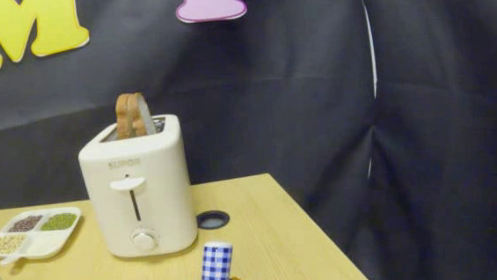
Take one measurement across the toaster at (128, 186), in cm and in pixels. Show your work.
True size ≈ 12.1 cm
Edges: (87, 193), (188, 176)
Size in pixels = √((188 − 87)² + (193 − 176)²) = 102 px
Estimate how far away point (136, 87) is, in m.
0.58
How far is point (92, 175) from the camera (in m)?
0.30
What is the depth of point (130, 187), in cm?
28.9
